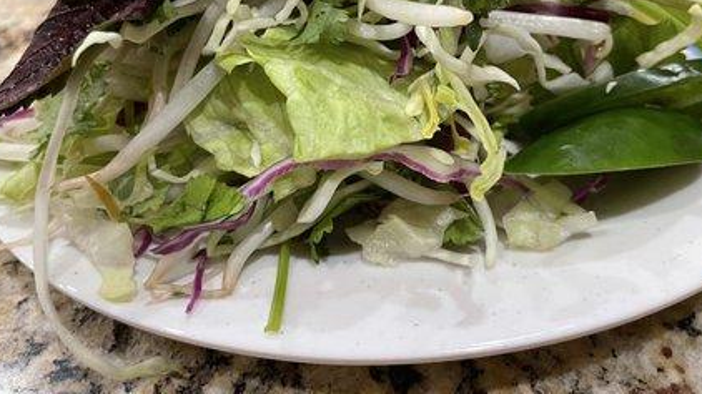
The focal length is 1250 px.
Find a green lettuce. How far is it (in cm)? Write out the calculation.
Location: (333, 97)
Endpoints: (243, 45), (411, 142)
Apparent size = sqrt((411 - 243)**2 + (142 - 45)**2) = 194 px
True size ~ 4.9 cm
Depth = focal length * true size / apparent size = 1250 * 4.9 / 194 = 31.6 cm
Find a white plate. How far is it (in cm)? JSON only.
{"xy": [519, 291], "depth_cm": 30.4}
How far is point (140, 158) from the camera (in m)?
0.33
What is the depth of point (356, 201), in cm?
33.1
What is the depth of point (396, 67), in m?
0.33
